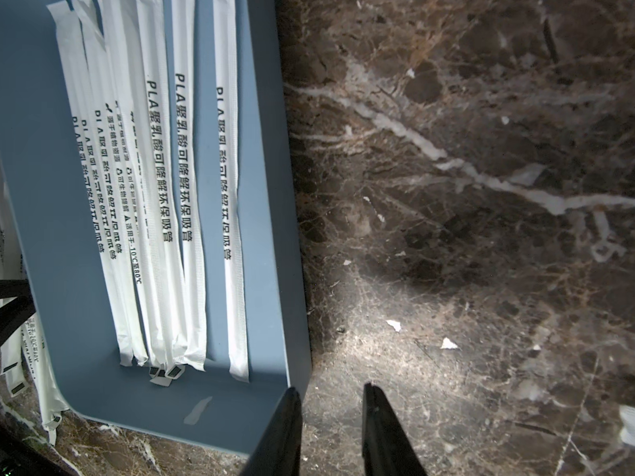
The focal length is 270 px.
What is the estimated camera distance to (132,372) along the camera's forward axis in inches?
8.49

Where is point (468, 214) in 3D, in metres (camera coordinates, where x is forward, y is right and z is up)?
(0.125, 0.072, 0.010)

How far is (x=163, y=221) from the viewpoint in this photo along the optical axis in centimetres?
17.8

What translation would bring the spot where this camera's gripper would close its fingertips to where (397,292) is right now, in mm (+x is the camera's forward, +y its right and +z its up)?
(48, 38, 26)

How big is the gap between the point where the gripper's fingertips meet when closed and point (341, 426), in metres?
0.09

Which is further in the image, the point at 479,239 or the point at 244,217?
the point at 244,217

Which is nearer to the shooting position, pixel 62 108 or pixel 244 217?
pixel 244 217

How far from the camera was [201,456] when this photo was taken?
214mm

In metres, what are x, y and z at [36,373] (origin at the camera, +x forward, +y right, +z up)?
(0.262, -0.266, -0.120)

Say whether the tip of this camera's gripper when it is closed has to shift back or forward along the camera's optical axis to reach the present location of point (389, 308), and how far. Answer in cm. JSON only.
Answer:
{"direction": "forward", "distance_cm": 5.0}

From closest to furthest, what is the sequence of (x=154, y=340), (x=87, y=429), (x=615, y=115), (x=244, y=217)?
(x=615, y=115) < (x=244, y=217) < (x=154, y=340) < (x=87, y=429)

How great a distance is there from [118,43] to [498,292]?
9.85 inches

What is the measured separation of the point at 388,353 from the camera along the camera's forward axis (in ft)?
0.48

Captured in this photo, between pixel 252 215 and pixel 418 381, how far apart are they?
0.13m

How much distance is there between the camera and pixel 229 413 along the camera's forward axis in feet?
0.54

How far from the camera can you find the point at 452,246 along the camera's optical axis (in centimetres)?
12.9

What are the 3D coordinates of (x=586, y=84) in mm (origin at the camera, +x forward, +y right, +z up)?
(104, 108, 58)

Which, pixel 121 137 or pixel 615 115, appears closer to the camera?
pixel 615 115

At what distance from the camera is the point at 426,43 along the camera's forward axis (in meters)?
0.12

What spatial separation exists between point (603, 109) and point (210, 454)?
1.005 ft

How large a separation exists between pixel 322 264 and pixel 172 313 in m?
0.11

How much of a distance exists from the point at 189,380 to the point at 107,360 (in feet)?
0.25

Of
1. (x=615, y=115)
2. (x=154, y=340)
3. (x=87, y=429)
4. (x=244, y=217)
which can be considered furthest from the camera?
(x=87, y=429)

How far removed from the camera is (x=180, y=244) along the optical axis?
184 millimetres

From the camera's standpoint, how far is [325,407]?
167 mm

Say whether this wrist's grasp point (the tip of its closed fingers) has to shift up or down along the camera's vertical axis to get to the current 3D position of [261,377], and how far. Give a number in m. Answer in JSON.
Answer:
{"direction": "down", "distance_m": 0.034}

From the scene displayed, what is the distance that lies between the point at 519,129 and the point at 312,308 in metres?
0.13
